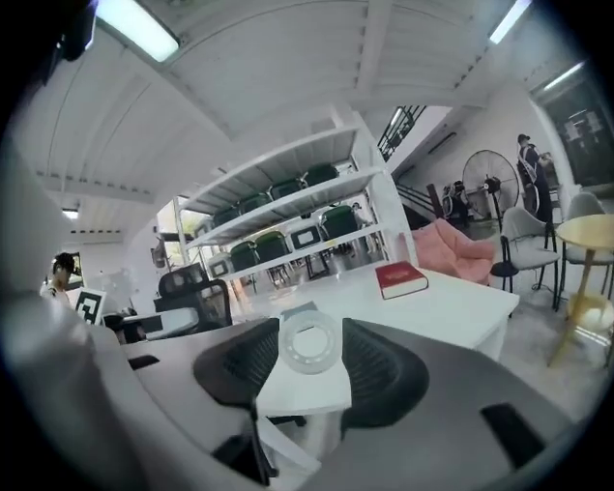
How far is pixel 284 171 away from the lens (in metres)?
1.565

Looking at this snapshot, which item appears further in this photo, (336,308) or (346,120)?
(346,120)

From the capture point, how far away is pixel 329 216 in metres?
1.272

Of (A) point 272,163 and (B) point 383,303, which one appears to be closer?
(B) point 383,303

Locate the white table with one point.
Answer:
[452,312]

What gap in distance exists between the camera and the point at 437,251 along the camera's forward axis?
1384 millimetres

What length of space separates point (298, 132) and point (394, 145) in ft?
15.033

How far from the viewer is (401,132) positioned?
153.11 inches

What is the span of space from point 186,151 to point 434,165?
641.7 cm

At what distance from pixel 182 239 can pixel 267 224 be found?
3.299ft

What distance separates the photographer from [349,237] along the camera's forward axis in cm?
111.0

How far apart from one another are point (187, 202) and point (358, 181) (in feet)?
5.874

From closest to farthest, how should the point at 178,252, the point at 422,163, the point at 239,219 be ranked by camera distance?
1. the point at 239,219
2. the point at 422,163
3. the point at 178,252

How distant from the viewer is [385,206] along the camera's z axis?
5.128 ft

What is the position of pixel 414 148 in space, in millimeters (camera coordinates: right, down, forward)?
(3299, -3029, 3481)

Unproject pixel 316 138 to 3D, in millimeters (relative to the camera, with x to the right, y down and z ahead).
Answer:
(84, -938, 1131)

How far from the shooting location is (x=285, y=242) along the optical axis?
136.5 cm

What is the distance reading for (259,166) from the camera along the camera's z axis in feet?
4.244
